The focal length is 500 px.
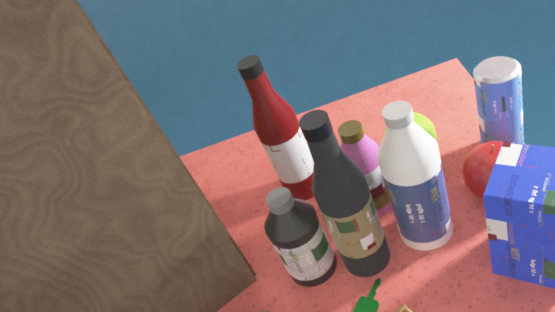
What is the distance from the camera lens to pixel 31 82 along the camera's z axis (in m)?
0.413

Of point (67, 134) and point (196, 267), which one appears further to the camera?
point (196, 267)

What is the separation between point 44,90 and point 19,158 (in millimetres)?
66

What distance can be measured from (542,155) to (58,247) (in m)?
0.482

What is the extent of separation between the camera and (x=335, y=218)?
1.769ft

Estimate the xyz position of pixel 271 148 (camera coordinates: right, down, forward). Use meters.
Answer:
(-0.008, -0.010, 0.673)

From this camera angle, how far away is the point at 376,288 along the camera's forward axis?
0.588 meters

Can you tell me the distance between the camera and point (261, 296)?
0.639 m

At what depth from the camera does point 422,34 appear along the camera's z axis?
6.894 ft

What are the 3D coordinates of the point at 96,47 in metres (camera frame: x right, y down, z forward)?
(-0.156, -0.094, 0.428)

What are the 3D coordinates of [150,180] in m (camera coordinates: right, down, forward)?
(-0.131, 0.025, 0.511)

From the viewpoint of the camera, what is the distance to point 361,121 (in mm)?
823

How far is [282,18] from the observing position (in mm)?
2675

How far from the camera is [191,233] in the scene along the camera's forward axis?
569 millimetres

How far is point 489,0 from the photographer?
2.118 metres

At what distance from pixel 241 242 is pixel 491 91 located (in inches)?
15.36

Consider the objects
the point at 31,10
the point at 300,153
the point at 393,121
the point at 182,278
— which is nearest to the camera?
the point at 31,10

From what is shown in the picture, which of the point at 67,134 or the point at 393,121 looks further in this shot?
the point at 393,121

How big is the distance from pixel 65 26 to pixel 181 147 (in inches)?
67.92

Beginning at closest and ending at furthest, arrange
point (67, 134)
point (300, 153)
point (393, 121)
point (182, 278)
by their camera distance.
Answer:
point (67, 134)
point (393, 121)
point (182, 278)
point (300, 153)

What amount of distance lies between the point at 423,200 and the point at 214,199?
0.373m

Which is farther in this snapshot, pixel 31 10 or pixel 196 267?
pixel 196 267

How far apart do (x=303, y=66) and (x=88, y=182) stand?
1848mm
